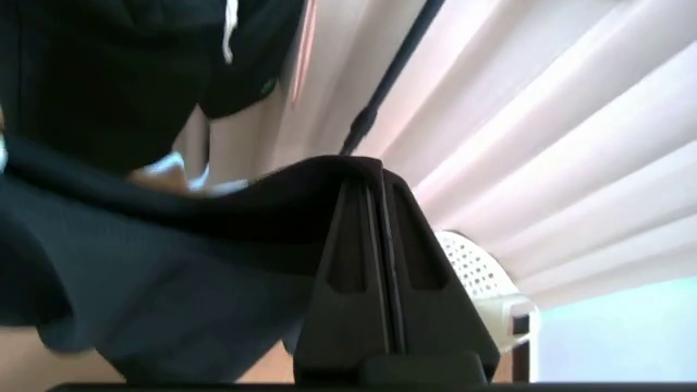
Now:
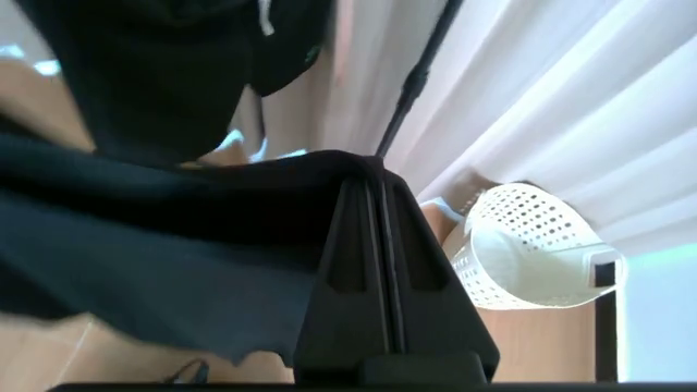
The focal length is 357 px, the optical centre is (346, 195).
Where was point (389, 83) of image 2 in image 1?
[338, 125]
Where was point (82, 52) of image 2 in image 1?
[24, 38]
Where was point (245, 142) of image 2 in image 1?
[186, 167]
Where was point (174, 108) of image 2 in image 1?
[118, 114]
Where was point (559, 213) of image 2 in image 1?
[483, 264]
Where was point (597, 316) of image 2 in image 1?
[514, 363]
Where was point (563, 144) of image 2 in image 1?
[489, 198]
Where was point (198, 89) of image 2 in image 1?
[147, 100]
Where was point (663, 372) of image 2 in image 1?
out of view
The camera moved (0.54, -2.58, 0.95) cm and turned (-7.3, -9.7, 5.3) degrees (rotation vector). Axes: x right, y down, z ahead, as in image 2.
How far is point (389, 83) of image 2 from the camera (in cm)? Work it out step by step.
In image 1: (338, 125)
Lens distortion: small
Corrected for the turn = (338, 125) rotated by (7.3, 9.7, -5.3) degrees = (391, 74)
Disparity in y = 74 − 83 = -9 px, too small to triangulate
Estimated depth ≈ 89.2 cm
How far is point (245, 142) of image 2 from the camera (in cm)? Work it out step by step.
In image 1: (186, 167)
Lens distortion: small
Corrected for the turn = (186, 167) rotated by (7.3, 9.7, -5.3) degrees = (248, 135)
Disparity in y = 135 − 142 = -7 px, too small to triangulate
Estimated depth ≈ 127.9 cm
